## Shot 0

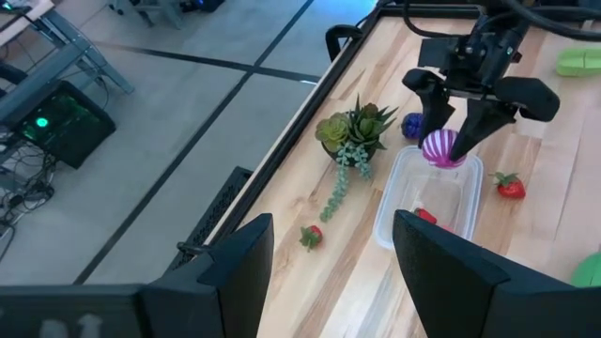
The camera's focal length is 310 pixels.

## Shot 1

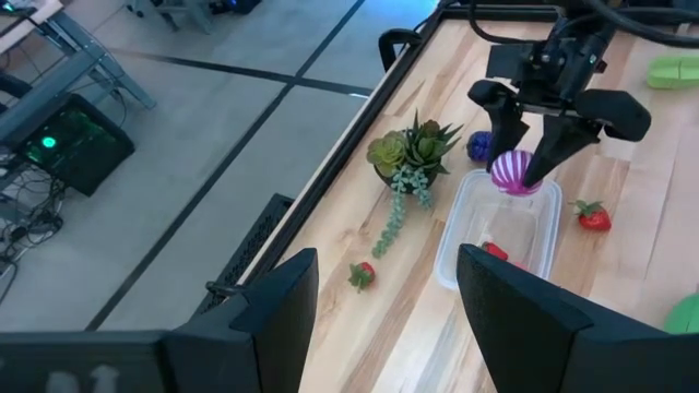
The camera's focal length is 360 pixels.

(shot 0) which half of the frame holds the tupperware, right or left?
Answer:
Right.
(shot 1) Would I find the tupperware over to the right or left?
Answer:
Right.
